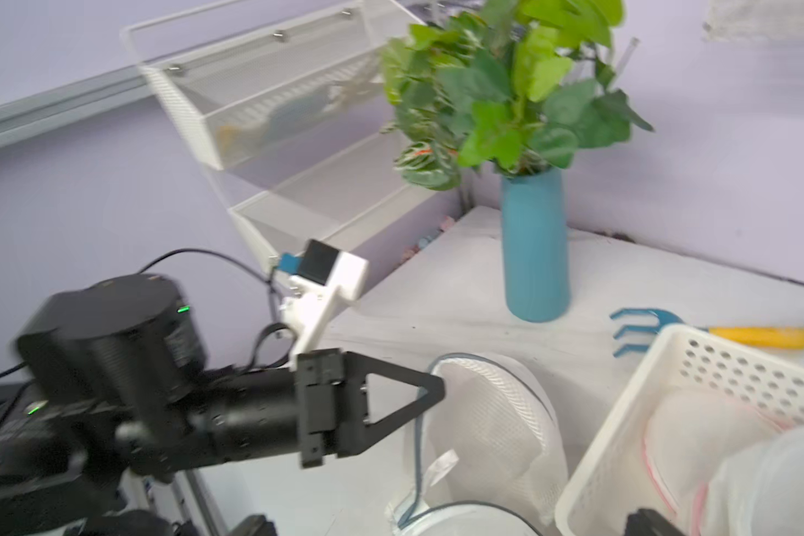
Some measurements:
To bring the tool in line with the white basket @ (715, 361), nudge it right.
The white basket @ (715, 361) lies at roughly 398 millimeters from the camera.
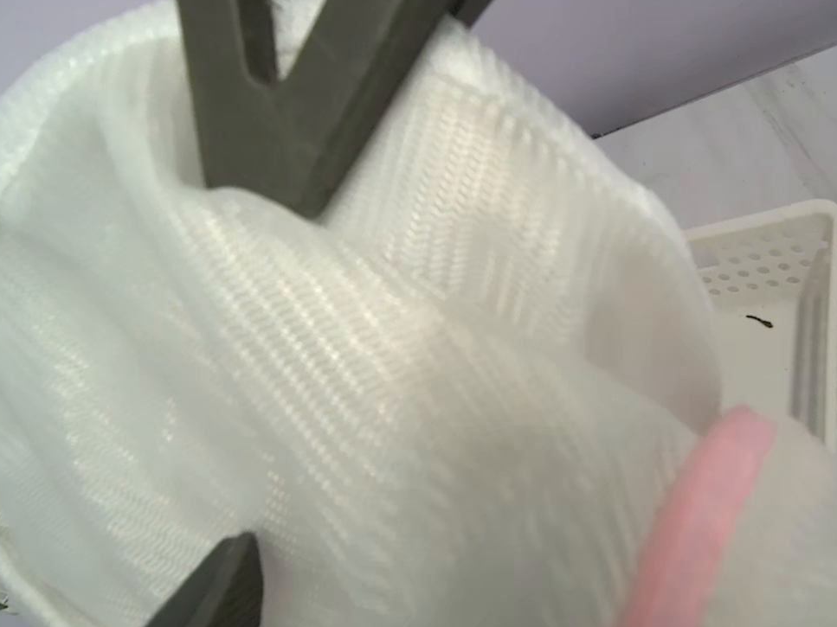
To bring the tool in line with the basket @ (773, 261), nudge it right.
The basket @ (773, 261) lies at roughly 430 millimeters from the camera.
